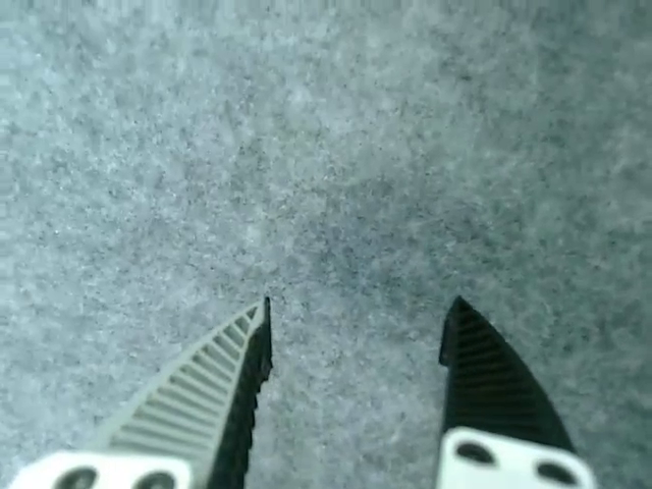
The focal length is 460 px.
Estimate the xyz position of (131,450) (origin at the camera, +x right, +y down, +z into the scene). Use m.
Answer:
(-0.032, 0.034, 0.077)

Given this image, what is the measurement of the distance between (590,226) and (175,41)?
0.134 metres

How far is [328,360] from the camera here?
15.2 centimetres

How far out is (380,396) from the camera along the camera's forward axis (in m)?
0.153

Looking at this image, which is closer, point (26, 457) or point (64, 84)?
point (64, 84)

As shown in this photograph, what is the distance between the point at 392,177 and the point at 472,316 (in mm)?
47

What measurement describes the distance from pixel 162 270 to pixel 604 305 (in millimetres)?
139

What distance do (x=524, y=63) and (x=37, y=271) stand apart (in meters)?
0.165

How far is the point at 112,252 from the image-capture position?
5.90 inches

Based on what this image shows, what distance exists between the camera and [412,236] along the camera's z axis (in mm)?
141

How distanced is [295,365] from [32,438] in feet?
0.317

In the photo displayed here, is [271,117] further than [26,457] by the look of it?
No

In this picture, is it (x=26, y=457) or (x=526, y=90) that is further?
(x=26, y=457)

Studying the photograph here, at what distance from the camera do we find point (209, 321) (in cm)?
15.2

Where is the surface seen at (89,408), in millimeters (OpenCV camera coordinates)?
(-81, 56, 159)

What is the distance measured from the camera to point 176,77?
0.137 m

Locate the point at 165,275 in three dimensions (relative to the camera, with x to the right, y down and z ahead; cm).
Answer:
(-5.2, 1.0, 15.0)

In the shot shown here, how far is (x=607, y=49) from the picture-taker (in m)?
0.132

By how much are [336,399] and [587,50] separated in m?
0.131

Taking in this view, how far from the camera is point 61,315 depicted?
155 millimetres

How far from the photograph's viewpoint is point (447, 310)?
0.145 metres
